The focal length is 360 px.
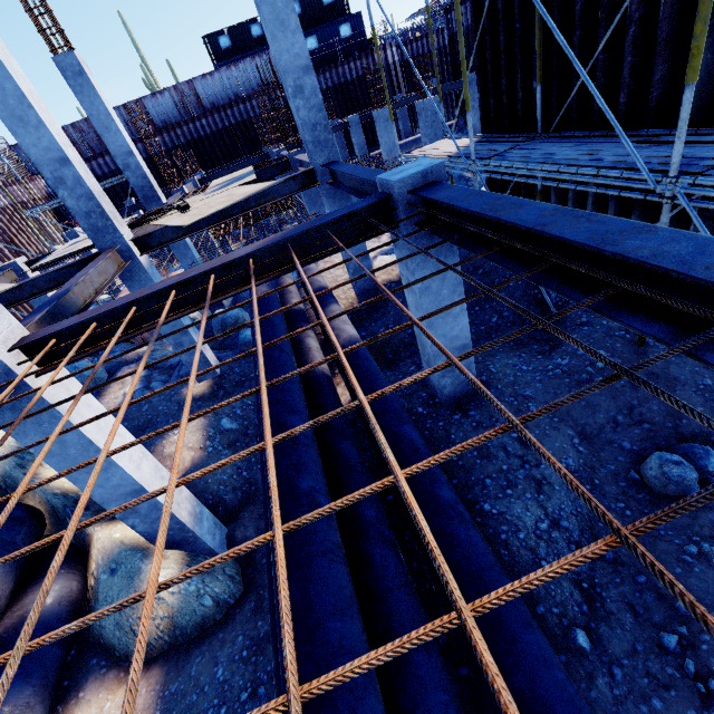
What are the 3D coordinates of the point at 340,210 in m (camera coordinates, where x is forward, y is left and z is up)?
(4.10, 0.19, 1.69)

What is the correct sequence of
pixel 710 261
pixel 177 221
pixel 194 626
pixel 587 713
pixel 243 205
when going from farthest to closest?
pixel 243 205
pixel 177 221
pixel 194 626
pixel 587 713
pixel 710 261

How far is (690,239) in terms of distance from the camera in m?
1.64

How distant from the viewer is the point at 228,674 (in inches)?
174

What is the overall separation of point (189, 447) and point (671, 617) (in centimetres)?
863

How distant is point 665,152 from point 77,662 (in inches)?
420

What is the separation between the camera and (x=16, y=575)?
200 inches

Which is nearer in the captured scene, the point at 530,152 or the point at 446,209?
the point at 446,209

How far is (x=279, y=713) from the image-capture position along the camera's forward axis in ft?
2.89

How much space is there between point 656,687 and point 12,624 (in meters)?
7.42

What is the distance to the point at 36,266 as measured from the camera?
28.7 ft

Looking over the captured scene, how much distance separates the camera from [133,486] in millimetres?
4836

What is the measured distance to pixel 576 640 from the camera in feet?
10.6

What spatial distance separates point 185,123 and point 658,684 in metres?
34.3

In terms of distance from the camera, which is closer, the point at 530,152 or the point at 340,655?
the point at 340,655

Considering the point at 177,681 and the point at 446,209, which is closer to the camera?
the point at 446,209

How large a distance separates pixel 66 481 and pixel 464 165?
9.62 metres

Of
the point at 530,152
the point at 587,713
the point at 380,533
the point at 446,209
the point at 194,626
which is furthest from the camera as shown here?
the point at 530,152

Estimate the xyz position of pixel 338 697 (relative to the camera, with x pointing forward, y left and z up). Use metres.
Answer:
(2.33, 0.12, -2.22)

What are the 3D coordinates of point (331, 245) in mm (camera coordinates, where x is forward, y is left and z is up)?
(4219, 297, 1312)

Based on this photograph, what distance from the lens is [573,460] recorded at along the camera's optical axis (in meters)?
4.49

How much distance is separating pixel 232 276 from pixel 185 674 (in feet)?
17.1

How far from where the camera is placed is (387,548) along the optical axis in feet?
12.2
